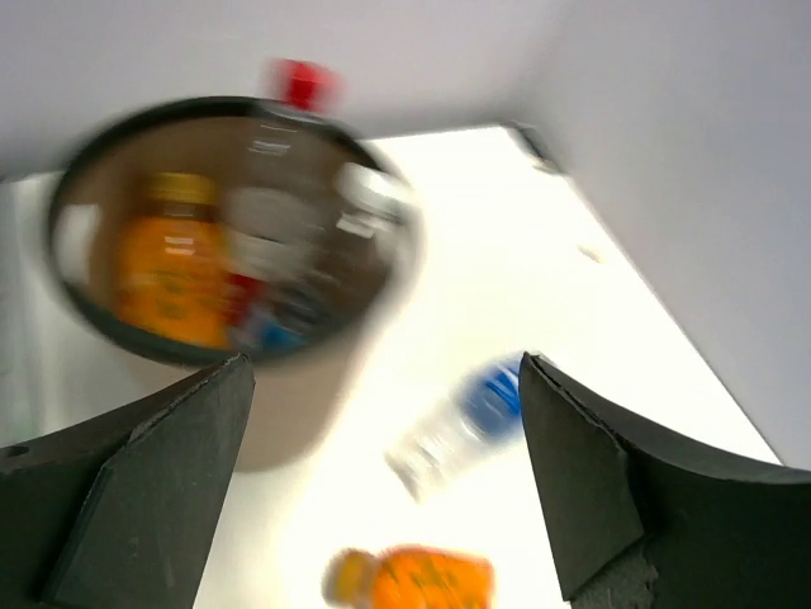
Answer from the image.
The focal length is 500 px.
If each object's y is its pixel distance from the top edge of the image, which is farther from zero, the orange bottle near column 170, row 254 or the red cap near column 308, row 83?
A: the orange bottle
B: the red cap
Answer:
A
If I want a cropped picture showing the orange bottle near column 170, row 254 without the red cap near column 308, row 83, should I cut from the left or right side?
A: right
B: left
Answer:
A
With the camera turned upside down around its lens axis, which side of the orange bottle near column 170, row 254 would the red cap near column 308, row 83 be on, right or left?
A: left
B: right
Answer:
A
